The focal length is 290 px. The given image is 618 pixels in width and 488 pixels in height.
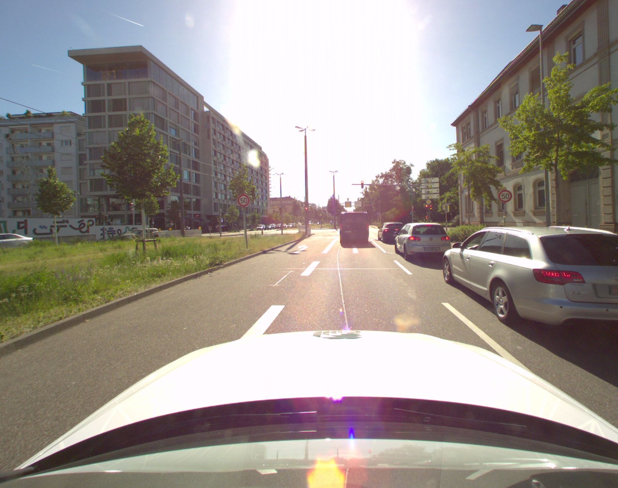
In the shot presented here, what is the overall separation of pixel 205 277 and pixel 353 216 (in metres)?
13.1

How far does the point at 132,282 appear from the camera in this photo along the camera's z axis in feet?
24.9

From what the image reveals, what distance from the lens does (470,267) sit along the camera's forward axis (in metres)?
5.41

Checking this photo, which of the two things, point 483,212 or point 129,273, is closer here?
point 129,273

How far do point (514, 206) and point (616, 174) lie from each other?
8766 mm

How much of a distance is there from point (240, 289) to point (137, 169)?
6645mm

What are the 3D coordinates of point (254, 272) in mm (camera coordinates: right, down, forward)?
(-1647, 847, 9261)

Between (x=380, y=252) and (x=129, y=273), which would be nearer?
(x=129, y=273)

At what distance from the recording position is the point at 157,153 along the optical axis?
1127cm

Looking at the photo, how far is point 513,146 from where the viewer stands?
38.1ft

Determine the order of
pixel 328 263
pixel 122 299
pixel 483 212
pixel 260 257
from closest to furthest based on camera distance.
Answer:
pixel 122 299
pixel 328 263
pixel 260 257
pixel 483 212

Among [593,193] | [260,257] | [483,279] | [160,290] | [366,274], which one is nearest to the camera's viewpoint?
[483,279]

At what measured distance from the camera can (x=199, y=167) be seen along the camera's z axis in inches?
2962

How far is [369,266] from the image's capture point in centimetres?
989

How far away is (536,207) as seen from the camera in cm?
1820

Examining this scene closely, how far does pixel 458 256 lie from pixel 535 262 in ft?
8.66

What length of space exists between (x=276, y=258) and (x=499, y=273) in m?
9.52

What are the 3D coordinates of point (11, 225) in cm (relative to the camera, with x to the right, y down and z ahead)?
(-2885, -190, 3106)

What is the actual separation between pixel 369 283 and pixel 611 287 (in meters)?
4.52

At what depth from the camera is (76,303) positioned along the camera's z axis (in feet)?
19.4

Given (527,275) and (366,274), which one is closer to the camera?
(527,275)

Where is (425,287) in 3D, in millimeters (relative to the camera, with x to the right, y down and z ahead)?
(2699, 975, 6587)

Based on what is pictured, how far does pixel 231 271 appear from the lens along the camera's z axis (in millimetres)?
9501
